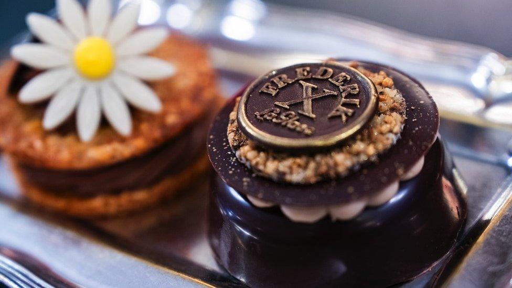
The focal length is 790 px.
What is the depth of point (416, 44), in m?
0.285
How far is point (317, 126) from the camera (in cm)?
19.0
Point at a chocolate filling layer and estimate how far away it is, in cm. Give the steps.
Pixel: (125, 170)
Edge pixels: (32, 184), (203, 148)
Size in the image = sqrt((203 - 32)^2 + (184 - 148)^2) = 175 px
Physical size ≈ 5.7 cm
Distance from the camera = focal length * physical size / size in the image = 790 * 5.7 / 175 = 25.7 cm
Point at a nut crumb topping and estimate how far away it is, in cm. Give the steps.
Pixel: (336, 157)
Edge pixels: (247, 166), (405, 117)
Size in the image = sqrt((405 - 247)^2 + (166 - 117)^2) = 165 px
Physical size ≈ 3.9 cm
Distance from the camera = focal length * physical size / size in the image = 790 * 3.9 / 165 = 18.7 cm
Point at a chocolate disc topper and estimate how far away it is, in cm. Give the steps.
Pixel: (307, 106)
Edge pixels: (237, 116), (376, 95)
Size in the image = sqrt((376 - 237)^2 + (116 - 95)^2) = 141 px
Physical size ≈ 3.5 cm
Distance from the camera = focal length * physical size / size in the image = 790 * 3.5 / 141 = 19.6 cm
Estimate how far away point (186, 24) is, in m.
0.341
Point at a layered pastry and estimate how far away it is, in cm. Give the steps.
Pixel: (331, 178)
Edge pixels: (212, 182), (459, 178)
Size in the image = sqrt((459 - 212)^2 + (182 - 178)^2) = 247 px
Physical size ≈ 6.0 cm
Distance from the camera = focal length * physical size / size in the image = 790 * 6.0 / 247 = 19.2 cm
